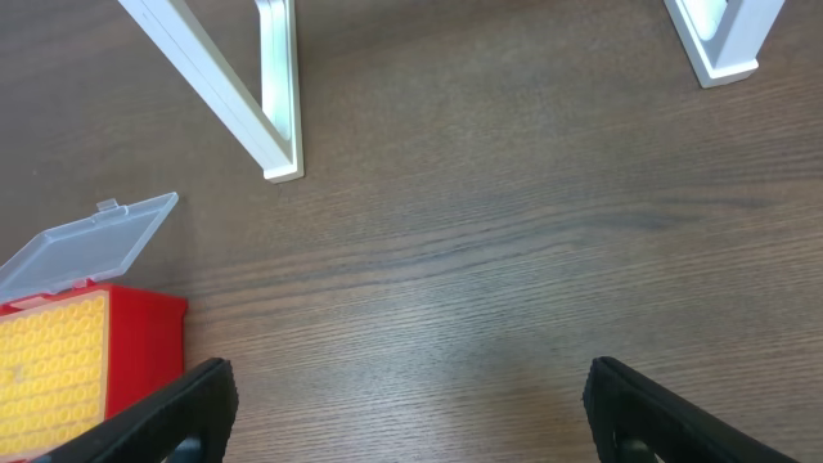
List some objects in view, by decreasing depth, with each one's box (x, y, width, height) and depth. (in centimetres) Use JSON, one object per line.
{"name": "white plastic stand", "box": [118, 0, 185, 183], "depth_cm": 26.6}
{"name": "white plastic stand", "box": [665, 0, 118, 87], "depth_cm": 22.9}

